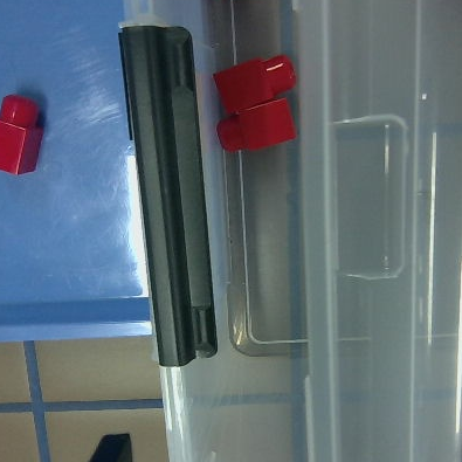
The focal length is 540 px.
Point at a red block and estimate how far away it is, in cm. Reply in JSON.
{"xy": [11, 146], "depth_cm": 40.2}
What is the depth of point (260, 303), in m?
0.455
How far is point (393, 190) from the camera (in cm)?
43.3
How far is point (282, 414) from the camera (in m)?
0.480
